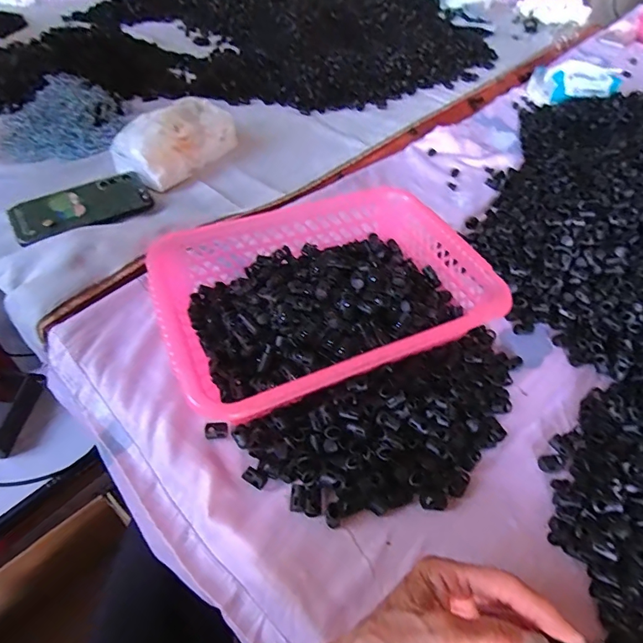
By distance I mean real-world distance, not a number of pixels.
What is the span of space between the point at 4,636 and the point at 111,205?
0.677m

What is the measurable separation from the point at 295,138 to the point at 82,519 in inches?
26.71

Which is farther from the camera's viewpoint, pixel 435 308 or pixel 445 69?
pixel 445 69

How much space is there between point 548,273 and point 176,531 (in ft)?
1.525

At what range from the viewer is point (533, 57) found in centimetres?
110.6

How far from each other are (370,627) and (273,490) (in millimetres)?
133

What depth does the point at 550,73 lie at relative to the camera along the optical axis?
0.860 m

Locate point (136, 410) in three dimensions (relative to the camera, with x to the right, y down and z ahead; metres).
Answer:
(-0.165, 0.080, 0.387)

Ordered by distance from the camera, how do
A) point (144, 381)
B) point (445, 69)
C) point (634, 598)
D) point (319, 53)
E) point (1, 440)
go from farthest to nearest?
point (445, 69) → point (319, 53) → point (1, 440) → point (144, 381) → point (634, 598)

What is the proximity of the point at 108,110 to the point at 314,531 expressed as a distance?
701mm

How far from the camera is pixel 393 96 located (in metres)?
0.854

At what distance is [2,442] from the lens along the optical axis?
2.179 ft

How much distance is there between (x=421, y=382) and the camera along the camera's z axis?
0.383m

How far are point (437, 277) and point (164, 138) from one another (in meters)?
0.401

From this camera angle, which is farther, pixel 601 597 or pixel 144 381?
pixel 144 381

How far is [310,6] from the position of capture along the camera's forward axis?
93.1 centimetres

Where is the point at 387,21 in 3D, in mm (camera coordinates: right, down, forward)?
(155, -700, 1010)

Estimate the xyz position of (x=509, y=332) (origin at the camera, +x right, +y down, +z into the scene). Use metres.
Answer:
(0.205, 0.012, 0.472)

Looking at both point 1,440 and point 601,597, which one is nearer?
point 601,597

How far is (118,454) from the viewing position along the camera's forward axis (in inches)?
14.89

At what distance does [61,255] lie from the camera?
46.6 cm

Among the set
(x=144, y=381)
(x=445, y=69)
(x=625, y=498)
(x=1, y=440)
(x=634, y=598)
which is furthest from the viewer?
(x=445, y=69)

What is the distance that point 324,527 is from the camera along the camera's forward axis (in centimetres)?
33.2
